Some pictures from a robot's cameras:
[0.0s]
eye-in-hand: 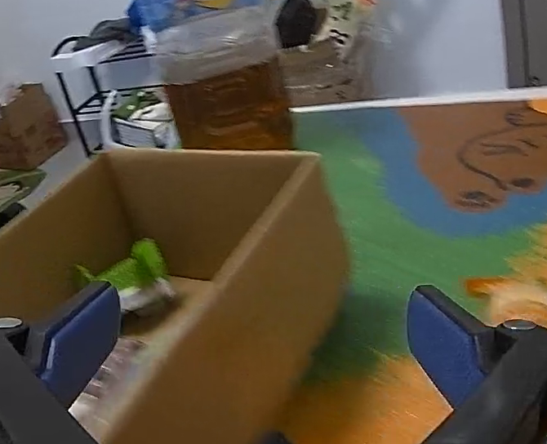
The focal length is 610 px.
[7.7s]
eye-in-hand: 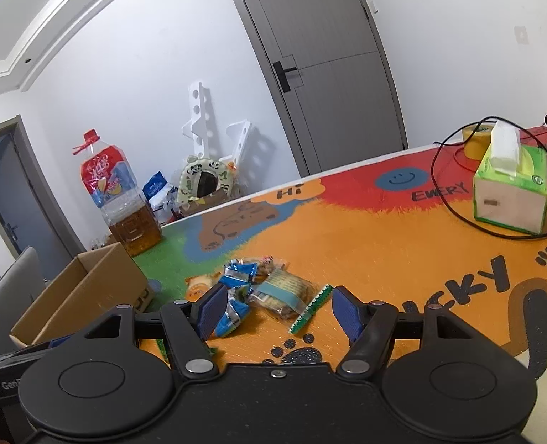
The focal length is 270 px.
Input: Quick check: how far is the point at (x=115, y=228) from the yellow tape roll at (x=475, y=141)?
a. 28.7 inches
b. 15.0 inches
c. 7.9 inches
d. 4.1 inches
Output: a
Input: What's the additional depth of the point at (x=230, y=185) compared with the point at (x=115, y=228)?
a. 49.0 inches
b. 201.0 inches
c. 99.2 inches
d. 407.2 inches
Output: a
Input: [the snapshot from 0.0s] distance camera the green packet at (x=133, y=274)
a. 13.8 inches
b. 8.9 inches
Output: a
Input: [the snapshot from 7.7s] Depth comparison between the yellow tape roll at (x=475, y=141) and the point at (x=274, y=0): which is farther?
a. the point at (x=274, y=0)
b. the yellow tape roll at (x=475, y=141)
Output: a
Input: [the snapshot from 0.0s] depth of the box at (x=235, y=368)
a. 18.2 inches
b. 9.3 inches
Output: b
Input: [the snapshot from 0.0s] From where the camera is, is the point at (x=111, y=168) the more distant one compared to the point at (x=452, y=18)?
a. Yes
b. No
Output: b
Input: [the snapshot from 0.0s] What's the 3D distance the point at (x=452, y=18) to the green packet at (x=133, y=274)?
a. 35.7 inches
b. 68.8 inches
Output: b
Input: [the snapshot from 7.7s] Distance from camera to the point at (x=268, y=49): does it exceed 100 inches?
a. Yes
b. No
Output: b
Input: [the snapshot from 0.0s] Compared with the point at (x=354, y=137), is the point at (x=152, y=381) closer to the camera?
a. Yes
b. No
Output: a
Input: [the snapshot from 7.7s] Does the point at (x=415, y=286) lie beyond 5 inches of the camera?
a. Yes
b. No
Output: a
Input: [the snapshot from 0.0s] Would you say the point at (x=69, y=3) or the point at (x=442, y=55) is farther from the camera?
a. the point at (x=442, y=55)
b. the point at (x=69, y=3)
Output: b
